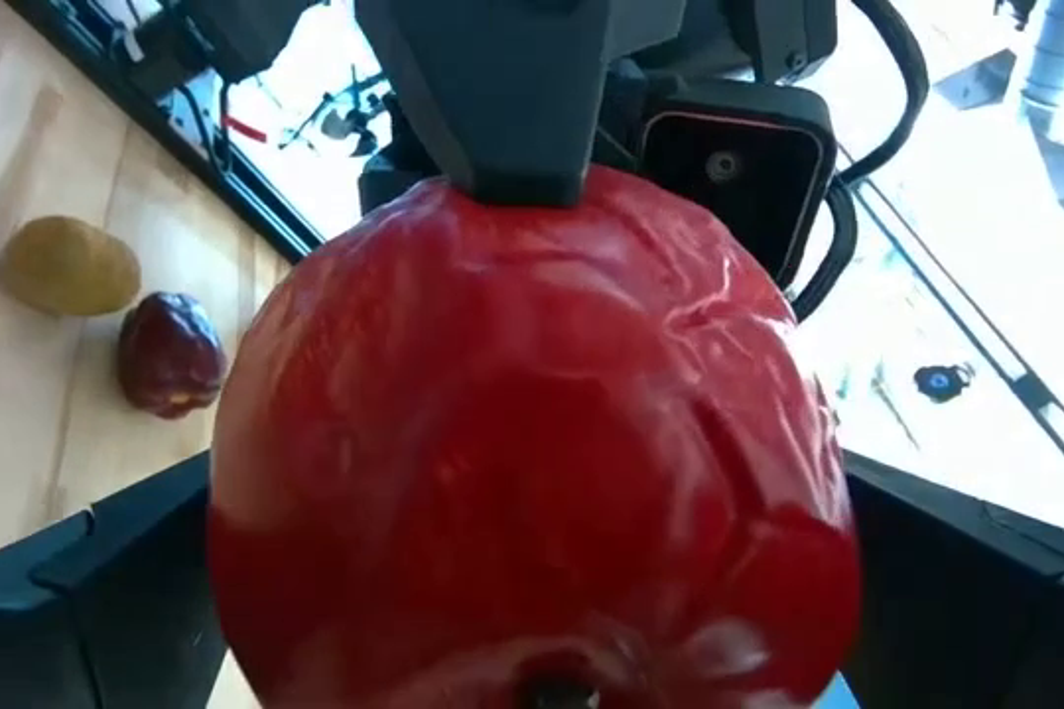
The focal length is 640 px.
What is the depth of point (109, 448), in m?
0.393
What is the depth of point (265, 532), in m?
0.069
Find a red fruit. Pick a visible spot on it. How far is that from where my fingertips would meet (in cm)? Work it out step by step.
Where the fingertips would meet: pixel (530, 461), depth ≈ 10.9 cm
Red fruit: pixel (532, 503), depth ≈ 6.0 cm
Forward = object depth - fingertip depth = 6.0 - 10.9 = -4.9 cm
Right of the fingertips ≈ -0.4 cm
Down from the fingertips ≈ -0.4 cm
Distance = √(forward² + right² + down²) = √((-4.9)² + (-0.4)² + (-0.4)²) = 4.9 cm
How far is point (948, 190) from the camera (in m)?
2.907
